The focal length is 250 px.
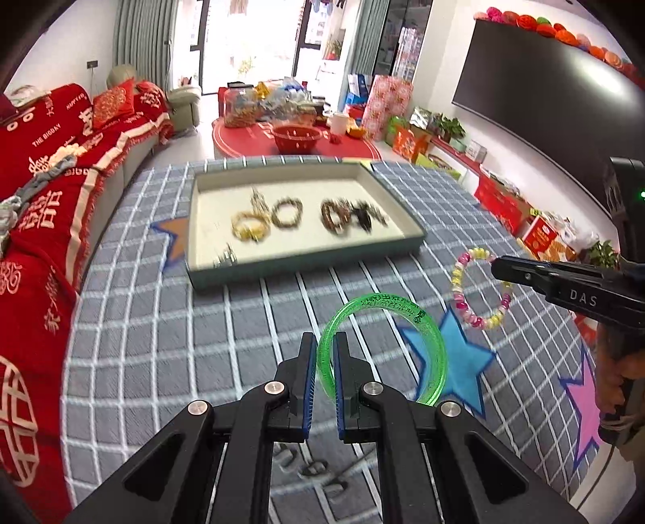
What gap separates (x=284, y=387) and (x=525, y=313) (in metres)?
0.39

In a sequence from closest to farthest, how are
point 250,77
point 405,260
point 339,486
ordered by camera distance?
point 339,486 → point 405,260 → point 250,77

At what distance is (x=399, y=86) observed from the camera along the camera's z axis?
6.400ft

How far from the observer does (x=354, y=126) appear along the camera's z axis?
1.02 meters

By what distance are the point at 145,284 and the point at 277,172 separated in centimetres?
27.2

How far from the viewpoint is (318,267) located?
11.02 inches

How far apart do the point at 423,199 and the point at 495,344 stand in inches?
12.25

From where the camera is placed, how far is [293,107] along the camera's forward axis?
3.431ft

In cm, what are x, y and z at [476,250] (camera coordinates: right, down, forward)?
(13.0, -2.2, 18.6)

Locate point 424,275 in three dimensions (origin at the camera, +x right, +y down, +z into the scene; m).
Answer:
(0.128, -0.001, 0.305)

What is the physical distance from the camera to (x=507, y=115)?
1.27m

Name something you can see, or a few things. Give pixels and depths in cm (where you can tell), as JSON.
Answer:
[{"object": "yellow bracelet", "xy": [248, 227]}, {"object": "see-through green plastic bangle", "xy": [383, 346]}, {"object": "tabletop", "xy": [181, 343], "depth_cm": 19.6}]

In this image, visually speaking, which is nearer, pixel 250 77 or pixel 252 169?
pixel 252 169

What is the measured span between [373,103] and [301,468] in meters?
2.83

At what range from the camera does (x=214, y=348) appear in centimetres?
20.0

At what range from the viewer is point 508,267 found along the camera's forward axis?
0.17 meters

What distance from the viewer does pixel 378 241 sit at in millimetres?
279

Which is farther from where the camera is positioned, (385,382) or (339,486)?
(385,382)
